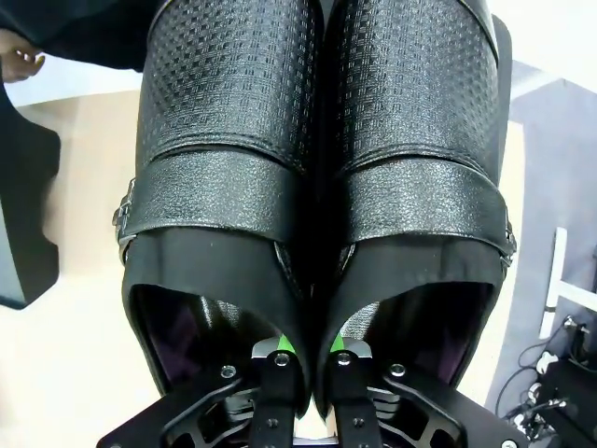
**Question:** camera to the surface at 231,416 distance pls
Measure in inches. Return JSON.
**Answer:** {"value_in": 3.7}

**Question:** Estimate the true distance between the surface at 176,321 and the surface at 216,38. Measure in inches. Return JSON.
**Answer:** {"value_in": 4.1}

**Question:** what depth is the surface at 549,40 at
Measure in inches. Return JSON.
**Answer:** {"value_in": 12.2}

**Question:** the surface at 325,368 vs the surface at 36,380, which is further away
Return JSON.
**Answer:** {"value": "surface at 36,380"}

**Question:** Depth to the surface at 404,105, please. Measure in inches. Return JSON.
**Answer:** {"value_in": 3.9}

**Question:** Depth of the surface at 176,321 from the viewer? Measure in inches. Return JSON.
**Answer:** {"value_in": 4.8}

**Question:** How far does the surface at 216,38 lie from the point of view of this shot? Measure in inches. Return JSON.
**Answer:** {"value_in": 4.0}

